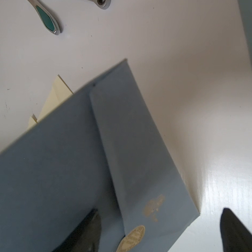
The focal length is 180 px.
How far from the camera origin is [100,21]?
0.908ft

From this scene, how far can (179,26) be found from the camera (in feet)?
0.681

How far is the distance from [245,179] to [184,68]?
0.452 ft

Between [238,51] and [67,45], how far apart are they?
0.268 meters

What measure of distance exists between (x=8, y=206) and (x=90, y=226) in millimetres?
34

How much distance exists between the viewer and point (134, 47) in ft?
0.809

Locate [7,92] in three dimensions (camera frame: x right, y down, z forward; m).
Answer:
(-0.260, -0.071, 0.459)

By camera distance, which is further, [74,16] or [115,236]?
[74,16]

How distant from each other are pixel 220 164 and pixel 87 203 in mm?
166

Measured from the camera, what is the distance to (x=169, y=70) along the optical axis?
221mm

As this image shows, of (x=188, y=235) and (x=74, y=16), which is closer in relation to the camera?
(x=188, y=235)

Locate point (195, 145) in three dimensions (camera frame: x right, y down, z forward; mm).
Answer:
(86, 22, 212)

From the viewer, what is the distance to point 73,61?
31.9 centimetres

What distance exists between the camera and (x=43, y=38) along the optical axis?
0.361 meters

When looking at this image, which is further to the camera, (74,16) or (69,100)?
(74,16)

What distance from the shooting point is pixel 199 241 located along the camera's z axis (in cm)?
22.3

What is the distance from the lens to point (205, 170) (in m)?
0.208
